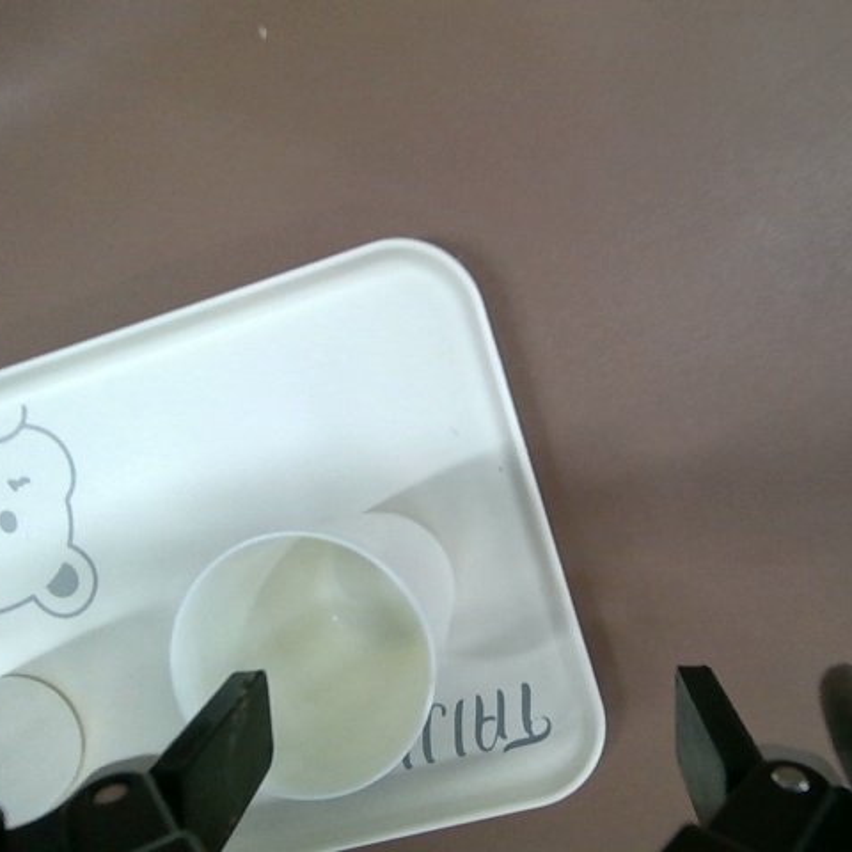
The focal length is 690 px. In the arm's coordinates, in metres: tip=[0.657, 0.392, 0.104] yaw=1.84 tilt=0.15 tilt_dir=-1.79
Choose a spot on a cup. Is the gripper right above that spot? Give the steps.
Cup: pixel (338, 607)
Spot straight below the gripper: (520, 571)
Gap right in the picture ≈ -0.073 m
Gap up in the picture ≈ -0.016 m
Picture right, in the arm's axes = (cos(yaw), sin(yaw)) = (cos(1.84), sin(1.84)) = (-0.266, 0.964)
Picture up, in the arm's axes = (-sin(yaw), cos(yaw)) = (-0.964, -0.266)
Move = gap right * picture right + gap up * picture up = -0.073 * (-0.266, 0.964) + (-0.016) * (-0.964, -0.266) = (0.035, -0.066) m
New position = tip + move = (0.657, 0.392) + (0.035, -0.066) = (0.692, 0.326) m
Distance to move = sqrt(0.035^2 + (-0.066)^2) = 0.075 m
Lined up (within 0.02 m)? 0.075 >= 0.02, so no
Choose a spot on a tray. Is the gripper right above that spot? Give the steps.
Tray: pixel (329, 389)
Spot straight below the gripper: (520, 571)
Gap right in the picture ≈ -0.074 m
Gap up in the picture ≈ 0.070 m
Picture right, in the arm's axes = (cos(yaw), sin(yaw)) = (cos(1.84), sin(1.84)) = (-0.266, 0.964)
Picture up, in the arm's axes = (-sin(yaw), cos(yaw)) = (-0.964, -0.266)
Move = gap right * picture right + gap up * picture up = -0.074 * (-0.266, 0.964) + 0.070 * (-0.964, -0.266) = (-0.048, -0.090) m
New position = tip + move = (0.657, 0.392) + (-0.048, -0.090) = (0.609, 0.302) m
Distance to move = sqrt((-0.048)^2 + (-0.090)^2) = 0.102 m
Lined up (within 0.02 m)? 0.102 >= 0.02, so no
